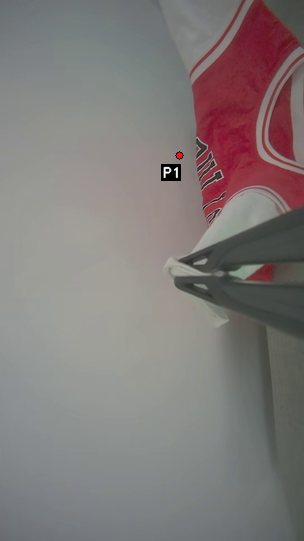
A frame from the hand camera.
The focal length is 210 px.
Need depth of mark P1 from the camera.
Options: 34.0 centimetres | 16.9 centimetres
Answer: 34.0 centimetres
